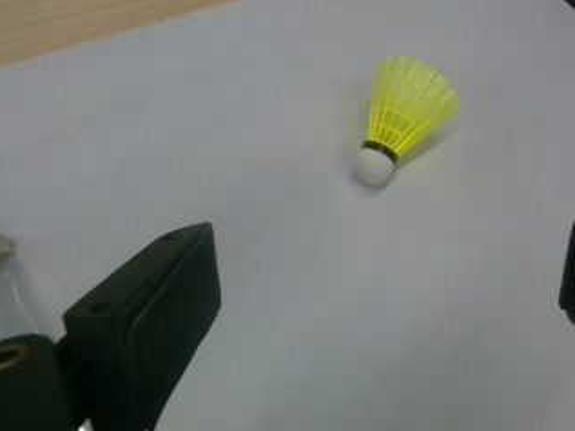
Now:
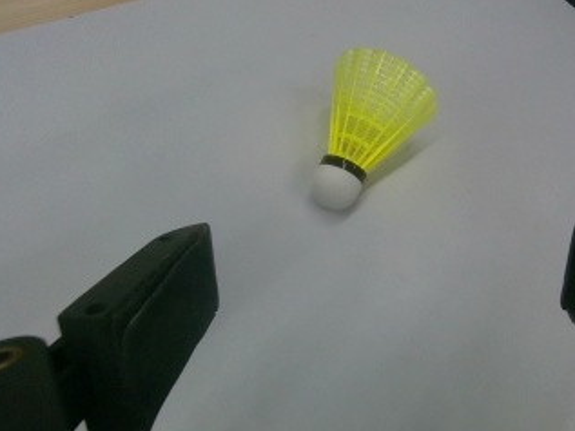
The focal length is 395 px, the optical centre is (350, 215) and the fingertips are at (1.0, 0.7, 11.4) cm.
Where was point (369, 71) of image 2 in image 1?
[404, 75]
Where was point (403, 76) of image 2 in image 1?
[431, 80]
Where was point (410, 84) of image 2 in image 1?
[436, 86]
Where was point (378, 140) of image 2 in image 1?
[408, 130]
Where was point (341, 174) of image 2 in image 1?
[378, 156]
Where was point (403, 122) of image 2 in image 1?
[429, 116]
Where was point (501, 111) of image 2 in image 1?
[511, 110]
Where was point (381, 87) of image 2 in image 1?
[413, 88]
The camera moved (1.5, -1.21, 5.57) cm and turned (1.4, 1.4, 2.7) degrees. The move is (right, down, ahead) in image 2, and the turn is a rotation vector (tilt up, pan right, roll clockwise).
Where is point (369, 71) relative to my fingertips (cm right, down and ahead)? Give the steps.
Same point in image 1: (404, 75)
Lens distortion: small
With the camera's turn undone = (404, 75) rotated by (-1.4, -1.4, -2.7) degrees = (387, 84)
Parallax in x = 387 - 369 = 18 px
Pixels from centre = 387 - 350 = 37 px
Depth = (focal length * move right - pixels from centre * move ahead) / parallax = (395 * 1.5 - 37 * 5.57) / 18 = (592.5 - 206.09) / 18 = 386.41 / 18 = 21.5 cm
Right of the camera = (x - centre x) * depth / focal length = (369 - 350) * 21.5 / 395 = 1.0 cm
Down from the camera = (y - centre y) * depth / focal length = (71 - 215) * 21.5 / 395 = -7.8 cm
Offset = (right, down, depth) - fingertips = (1.0, -7.8, 21.5) - (1.0, 0.7, 11.4) = (0.0, -8.5, 10.1) cm
Between the fingers? no
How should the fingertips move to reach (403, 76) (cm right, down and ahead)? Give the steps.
Same point in image 1: (431, 80)
Lens distortion: small, but the parallax is too slight for a reliable depth
Estimated depth: about 20.3 cm
Right of the camera = (x - centre x) * depth / focal length = (403 - 350) * 20.3 / 395 = 2.7 cm
Down from the camera = (y - centre y) * depth / focal length = (76 - 215) * 20.3 / 395 = -7.1 cm
Offset = (right, down, depth) - fingertips = (2.7, -7.1, 20.3) - (1.0, 0.7, 11.4) = (1.7, -7.8, 8.9) cm
Between the fingers? no
